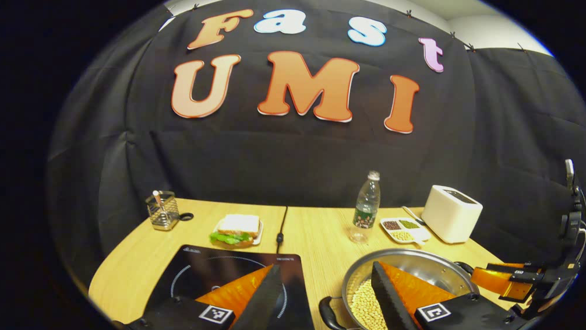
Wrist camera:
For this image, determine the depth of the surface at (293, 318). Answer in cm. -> 18.8 centimeters
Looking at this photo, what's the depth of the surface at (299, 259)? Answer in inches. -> 13.7 inches
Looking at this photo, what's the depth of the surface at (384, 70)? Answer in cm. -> 60.6 centimeters
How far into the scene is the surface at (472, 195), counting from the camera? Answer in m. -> 0.586 meters
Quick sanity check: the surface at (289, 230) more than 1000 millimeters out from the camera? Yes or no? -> no
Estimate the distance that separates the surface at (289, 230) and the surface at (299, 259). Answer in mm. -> 189 millimeters
